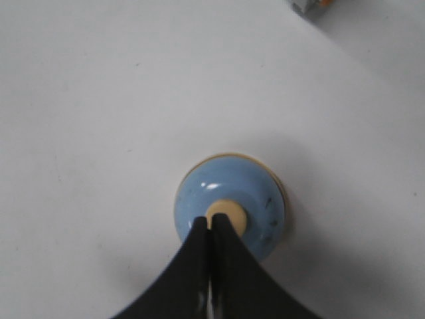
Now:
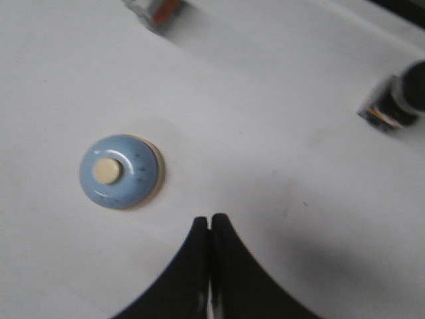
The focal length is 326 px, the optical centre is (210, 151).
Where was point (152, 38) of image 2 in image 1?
[299, 24]
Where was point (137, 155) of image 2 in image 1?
[268, 200]
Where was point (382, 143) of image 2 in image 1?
out of view
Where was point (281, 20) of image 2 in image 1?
out of view
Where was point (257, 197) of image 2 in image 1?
[415, 280]
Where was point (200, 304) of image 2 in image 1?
on the gripper
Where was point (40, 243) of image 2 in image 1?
[100, 284]
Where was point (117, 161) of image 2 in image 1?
[243, 208]
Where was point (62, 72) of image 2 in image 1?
[163, 53]
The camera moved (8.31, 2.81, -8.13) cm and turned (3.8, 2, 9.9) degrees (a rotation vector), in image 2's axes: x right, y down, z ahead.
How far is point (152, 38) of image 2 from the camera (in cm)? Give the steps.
Same point in image 1: (299, 24)
Lens distortion: small
With the camera's turn undone = (299, 24) rotated by (-3.8, -2, -9.9) degrees = (264, 37)
Parallax in x = 264 - 152 = 112 px
Pixels from centre = 264 - 210 = 54 px
Depth = (focal length * move right - pixels from centre * move ahead) / parallax = (326 * 8.31 - 54 * (-8.13)) / 112 = (2709.06 - (-439.02)) / 112 = 3148.08 / 112 = 28.1 cm
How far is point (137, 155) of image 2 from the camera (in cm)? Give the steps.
Same point in image 1: (268, 200)
Lens distortion: small
With the camera's turn undone = (268, 200) rotated by (-3.8, -2, -9.9) degrees = (266, 212)
Parallax in x = 266 - 137 = 129 px
Pixels from centre = 266 - 210 = 56 px
Depth = (focal length * move right - pixels from centre * move ahead) / parallax = (326 * 8.31 - 56 * (-8.13)) / 129 = (2709.06 - (-455.28)) / 129 = 3164.34 / 129 = 24.5 cm
